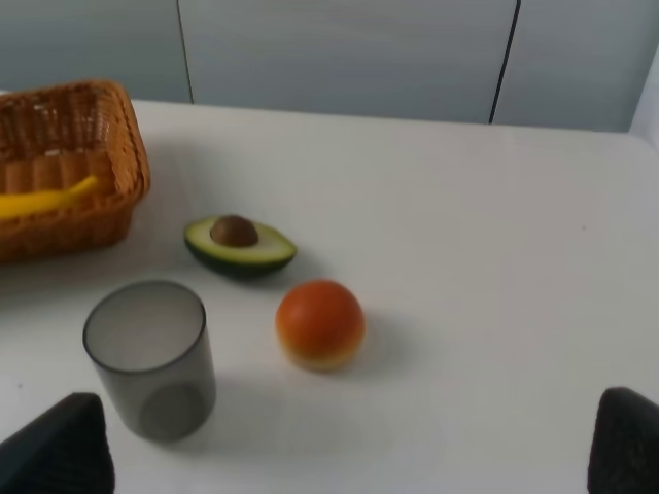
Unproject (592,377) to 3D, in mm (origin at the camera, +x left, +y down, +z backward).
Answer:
(-194, 96, -470)

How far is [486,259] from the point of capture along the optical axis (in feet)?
1.816

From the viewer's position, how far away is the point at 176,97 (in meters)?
0.848

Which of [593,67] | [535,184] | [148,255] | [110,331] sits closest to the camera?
[110,331]

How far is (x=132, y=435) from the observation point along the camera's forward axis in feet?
1.380

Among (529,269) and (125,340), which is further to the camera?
(529,269)

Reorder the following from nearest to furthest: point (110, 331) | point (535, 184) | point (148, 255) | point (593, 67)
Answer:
1. point (110, 331)
2. point (148, 255)
3. point (535, 184)
4. point (593, 67)

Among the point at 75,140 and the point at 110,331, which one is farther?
the point at 75,140

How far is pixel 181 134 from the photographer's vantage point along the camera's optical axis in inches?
26.58

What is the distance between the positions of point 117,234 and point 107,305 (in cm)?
16.9

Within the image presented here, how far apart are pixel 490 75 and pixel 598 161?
0.175 meters

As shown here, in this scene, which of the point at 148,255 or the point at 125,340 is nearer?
the point at 125,340

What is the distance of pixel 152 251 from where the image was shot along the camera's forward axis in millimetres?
548

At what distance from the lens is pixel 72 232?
506mm

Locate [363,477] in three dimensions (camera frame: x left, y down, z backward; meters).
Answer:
(-0.021, 0.148, -0.409)

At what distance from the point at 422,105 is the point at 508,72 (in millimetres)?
108

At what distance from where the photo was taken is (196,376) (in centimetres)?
38.2

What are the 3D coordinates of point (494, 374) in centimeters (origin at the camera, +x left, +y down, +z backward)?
(-12.1, 9.3, -46.9)

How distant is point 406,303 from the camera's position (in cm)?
51.5

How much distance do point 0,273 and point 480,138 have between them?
0.484 meters

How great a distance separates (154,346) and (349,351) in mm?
136

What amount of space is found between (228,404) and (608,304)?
12.50 inches

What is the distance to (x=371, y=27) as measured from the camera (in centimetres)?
73.7
